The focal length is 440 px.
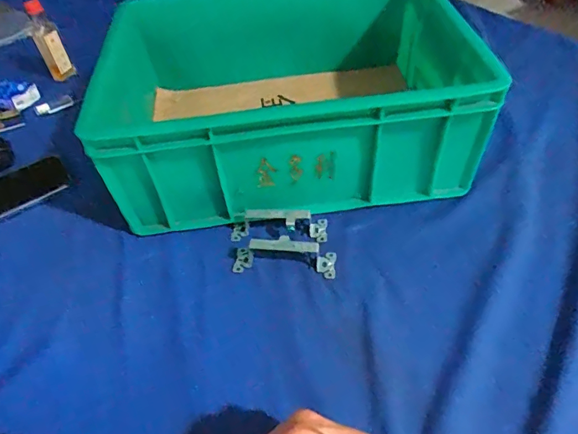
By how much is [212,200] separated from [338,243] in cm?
14.4

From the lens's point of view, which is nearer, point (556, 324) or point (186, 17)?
point (556, 324)

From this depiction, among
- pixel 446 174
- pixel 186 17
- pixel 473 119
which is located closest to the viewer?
pixel 473 119

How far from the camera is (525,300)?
40.8 cm

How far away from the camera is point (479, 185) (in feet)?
1.664

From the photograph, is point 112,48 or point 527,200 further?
point 112,48

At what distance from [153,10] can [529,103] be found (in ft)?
1.672

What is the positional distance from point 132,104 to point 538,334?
648 millimetres

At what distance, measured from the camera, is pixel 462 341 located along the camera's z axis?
39.0 centimetres

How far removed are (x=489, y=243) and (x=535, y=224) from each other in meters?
0.058

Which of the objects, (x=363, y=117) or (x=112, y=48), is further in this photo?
(x=112, y=48)

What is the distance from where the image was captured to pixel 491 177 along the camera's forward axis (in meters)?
0.514

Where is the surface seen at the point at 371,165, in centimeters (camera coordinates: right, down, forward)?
(8.6, -5.4, 45.9)

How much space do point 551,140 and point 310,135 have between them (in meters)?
0.347

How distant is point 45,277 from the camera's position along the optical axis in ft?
1.534

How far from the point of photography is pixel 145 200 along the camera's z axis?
45.9cm

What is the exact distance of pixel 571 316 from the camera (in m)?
0.390

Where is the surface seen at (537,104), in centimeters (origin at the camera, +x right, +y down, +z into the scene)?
(34.2, -15.5, 61.1)

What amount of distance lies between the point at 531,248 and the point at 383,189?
159 millimetres

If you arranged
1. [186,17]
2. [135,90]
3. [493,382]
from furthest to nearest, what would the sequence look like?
1. [135,90]
2. [186,17]
3. [493,382]

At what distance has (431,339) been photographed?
396 mm

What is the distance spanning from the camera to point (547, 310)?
0.398m

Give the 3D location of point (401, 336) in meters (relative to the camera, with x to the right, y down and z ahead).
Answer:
(0.103, 0.110, 0.401)
